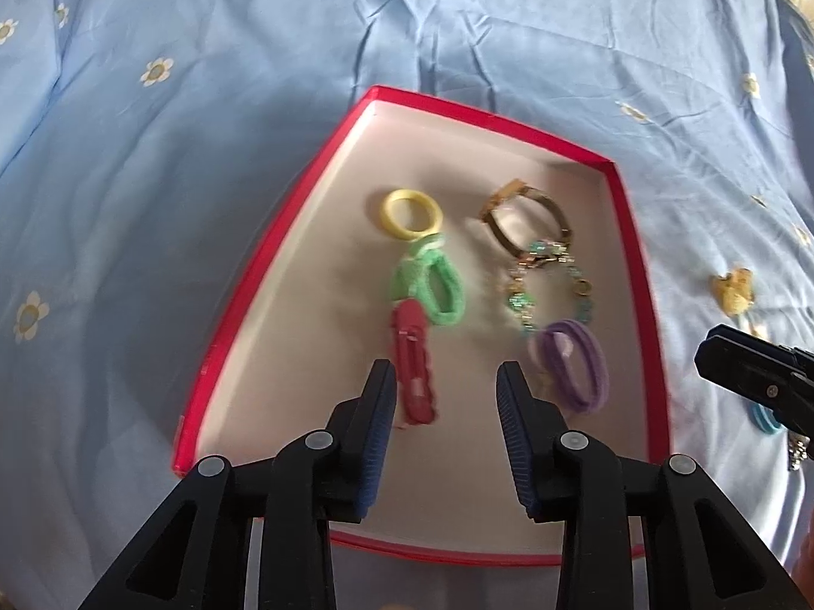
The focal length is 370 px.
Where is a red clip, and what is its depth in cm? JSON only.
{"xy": [410, 358], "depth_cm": 16.3}
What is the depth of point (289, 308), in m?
0.17
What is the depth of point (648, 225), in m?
0.28
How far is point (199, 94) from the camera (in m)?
0.28
